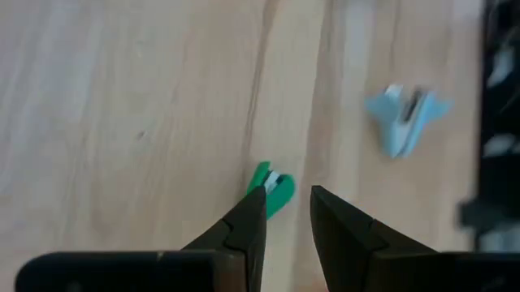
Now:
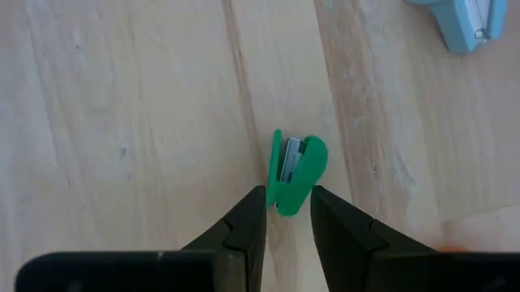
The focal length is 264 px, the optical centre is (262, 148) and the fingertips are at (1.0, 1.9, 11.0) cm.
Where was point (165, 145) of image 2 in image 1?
[177, 142]
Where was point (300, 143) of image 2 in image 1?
[278, 176]
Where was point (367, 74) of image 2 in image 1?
[331, 148]
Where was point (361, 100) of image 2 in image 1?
[324, 162]
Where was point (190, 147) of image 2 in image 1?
[196, 151]
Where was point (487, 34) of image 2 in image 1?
[403, 151]
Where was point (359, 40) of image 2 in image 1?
[333, 124]
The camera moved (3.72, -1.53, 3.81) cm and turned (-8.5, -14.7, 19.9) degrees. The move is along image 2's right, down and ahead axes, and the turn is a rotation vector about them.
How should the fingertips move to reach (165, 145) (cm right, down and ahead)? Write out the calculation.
In image 1: (177, 142)
Lens distortion: small
With the camera's turn undone = (177, 142) rotated by (8.5, 14.7, -19.9) degrees = (242, 121)
Disparity in x = 242 - 165 = 77 px
Pixels from centre = 242 - 262 = -20 px
Depth = (focal length * move right - pixels from centre * move ahead) / disparity = (264 * 3.72 - (-20) * 3.81) / 77 = (982.08 - (-76.2)) / 77 = 1058.28 / 77 = 13.7 cm
Right of the camera = (x - centre x) * depth / focal length = (165 - 262) * 13.7 / 264 = -5.0 cm
Down from the camera = (y - centre y) * depth / focal length = (145 - 148) * 13.7 / 264 = -0.2 cm
From the fingertips = (right, down, depth) - fingertips = (-5.0, -0.2, 13.7) - (1.0, 1.9, 11.0) = (-6.0, -2.1, 2.7) cm
Between the fingers? no
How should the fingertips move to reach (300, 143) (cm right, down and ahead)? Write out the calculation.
In image 1: (278, 176)
Lens distortion: small
With the camera's turn undone = (278, 176) rotated by (8.5, 14.7, -19.9) degrees = (349, 118)
Disparity in x = 349 - 300 = 49 px
Pixels from centre = 349 - 262 = 87 px
Depth = (focal length * move right - pixels from centre * move ahead) / disparity = (264 * 3.72 - 87 * 3.81) / 49 = (982.08 - 331.47) / 49 = 650.61 / 49 = 13.3 cm
Right of the camera = (x - centre x) * depth / focal length = (300 - 262) * 13.3 / 264 = 1.9 cm
Down from the camera = (y - centre y) * depth / focal length = (143 - 148) * 13.3 / 264 = -0.3 cm
From the fingertips = (right, down, depth) - fingertips = (1.9, -0.3, 13.3) - (1.0, 1.9, 11.0) = (0.9, -2.2, 2.3) cm
Between the fingers? no
